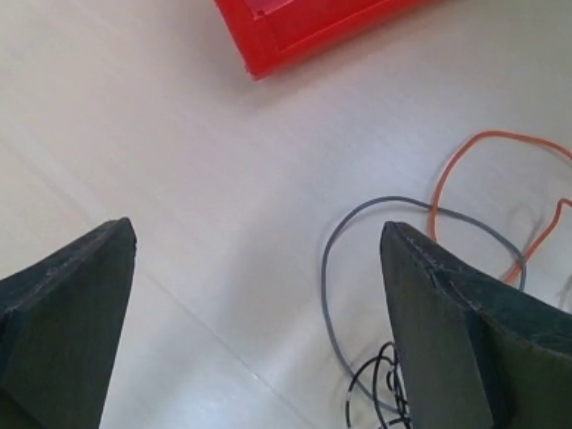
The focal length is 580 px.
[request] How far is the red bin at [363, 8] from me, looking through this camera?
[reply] 23.7 cm
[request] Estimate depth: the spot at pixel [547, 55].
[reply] 25.8 cm
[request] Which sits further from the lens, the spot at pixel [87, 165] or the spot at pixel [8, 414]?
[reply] the spot at pixel [87, 165]
